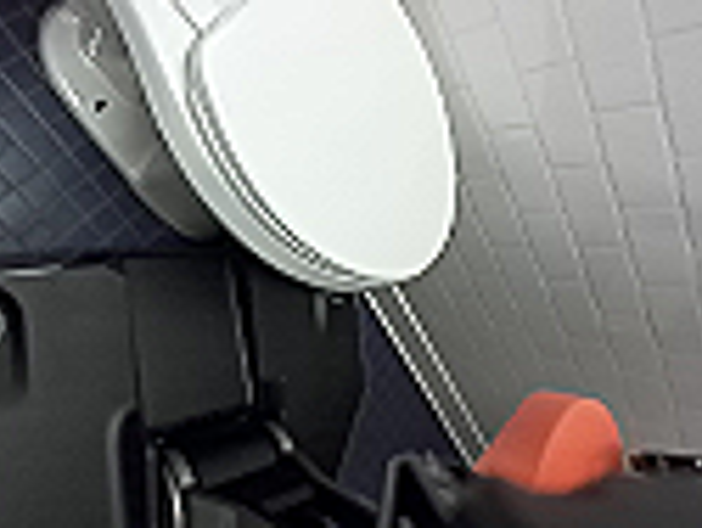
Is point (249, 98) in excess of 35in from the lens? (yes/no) No
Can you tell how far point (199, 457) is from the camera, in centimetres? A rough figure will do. 65cm
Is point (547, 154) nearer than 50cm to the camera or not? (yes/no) No
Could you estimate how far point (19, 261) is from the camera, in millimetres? 597mm
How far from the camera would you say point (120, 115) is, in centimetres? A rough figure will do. 89cm
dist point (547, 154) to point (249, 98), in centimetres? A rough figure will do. 46cm
